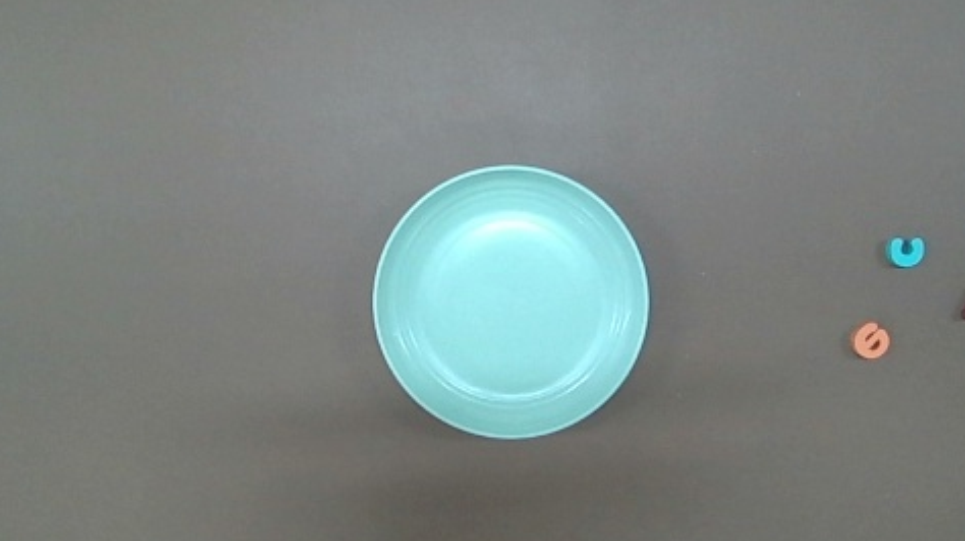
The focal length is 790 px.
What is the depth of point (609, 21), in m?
0.573
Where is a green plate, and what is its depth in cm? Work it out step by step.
Position in the image: (512, 302)
Opposite edges: (414, 205), (606, 397)
Size in the image = √((606 − 414)² + (397 − 205)²) = 272 px
True size ≈ 19.5 cm
Distance = focal length × true size / size in the image = 790 × 19.5 / 272 = 56.6 cm
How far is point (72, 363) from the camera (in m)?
0.600
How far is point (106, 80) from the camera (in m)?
0.583
